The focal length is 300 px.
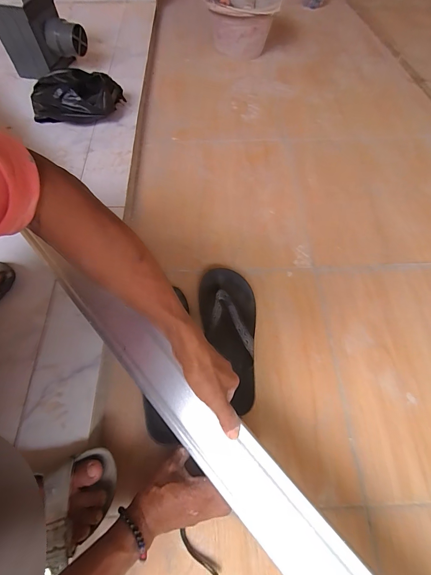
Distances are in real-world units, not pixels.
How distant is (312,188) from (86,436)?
663mm

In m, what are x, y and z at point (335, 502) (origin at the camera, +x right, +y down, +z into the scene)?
(0.170, 0.303, 0.452)

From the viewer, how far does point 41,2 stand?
2.478 feet

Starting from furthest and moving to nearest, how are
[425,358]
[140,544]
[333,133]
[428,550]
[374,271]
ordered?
[333,133] > [374,271] > [425,358] > [428,550] > [140,544]

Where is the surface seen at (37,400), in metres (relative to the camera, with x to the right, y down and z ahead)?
(-0.278, 0.174, 0.484)

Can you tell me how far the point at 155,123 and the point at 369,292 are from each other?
697 mm

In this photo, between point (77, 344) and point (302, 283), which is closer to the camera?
point (77, 344)

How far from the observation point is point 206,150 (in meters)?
0.781

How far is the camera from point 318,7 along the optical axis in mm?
1038

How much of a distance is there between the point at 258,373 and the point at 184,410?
182mm

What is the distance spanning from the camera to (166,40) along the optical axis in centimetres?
96.1

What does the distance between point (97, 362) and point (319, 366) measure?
381mm

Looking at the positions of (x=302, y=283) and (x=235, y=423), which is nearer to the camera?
(x=235, y=423)

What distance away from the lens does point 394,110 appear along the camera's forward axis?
82.4 cm

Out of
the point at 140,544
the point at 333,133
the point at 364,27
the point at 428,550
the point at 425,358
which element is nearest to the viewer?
the point at 140,544

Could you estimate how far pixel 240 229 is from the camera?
0.671m

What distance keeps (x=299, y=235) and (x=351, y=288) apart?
152mm

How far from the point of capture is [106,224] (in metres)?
0.281

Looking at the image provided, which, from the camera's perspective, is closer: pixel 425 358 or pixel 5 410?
pixel 5 410

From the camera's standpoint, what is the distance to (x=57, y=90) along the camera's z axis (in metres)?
0.696

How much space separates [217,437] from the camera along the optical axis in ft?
1.279

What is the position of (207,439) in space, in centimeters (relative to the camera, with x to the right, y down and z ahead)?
(-1.0, 18.6, 38.9)

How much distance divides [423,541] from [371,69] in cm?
111.7
